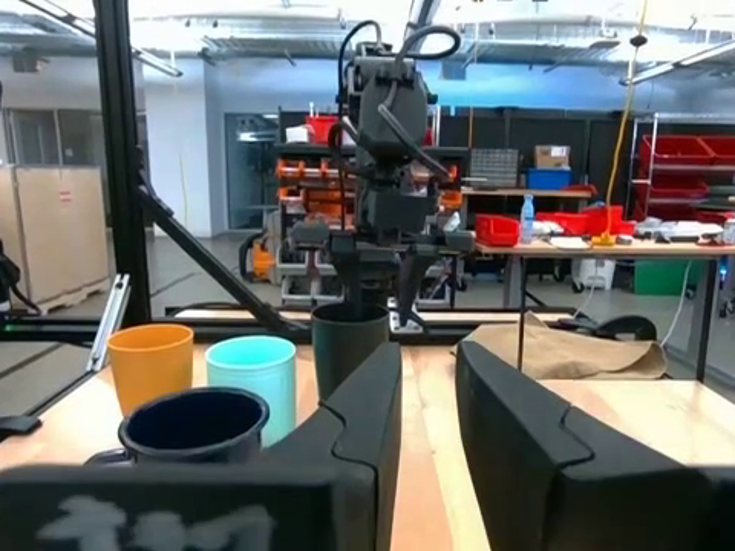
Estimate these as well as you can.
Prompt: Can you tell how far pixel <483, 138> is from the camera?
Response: 178.9 in

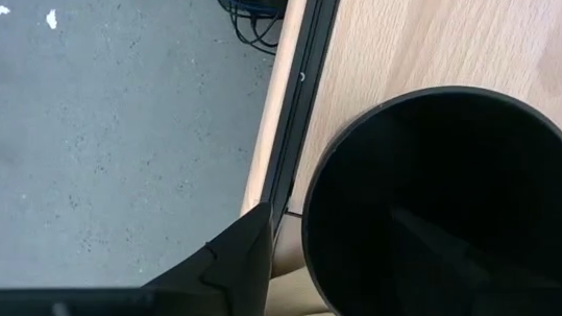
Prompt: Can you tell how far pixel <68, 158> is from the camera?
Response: 44.9 in

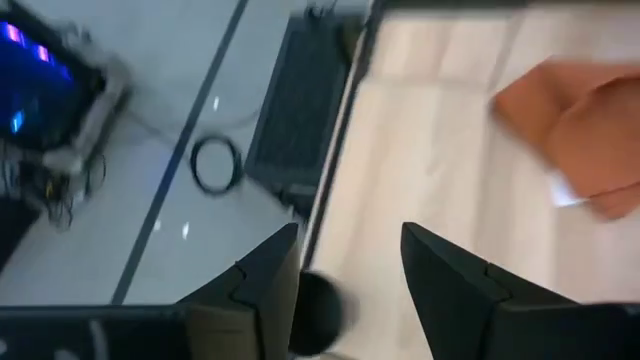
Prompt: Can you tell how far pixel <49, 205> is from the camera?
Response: 68.9 in

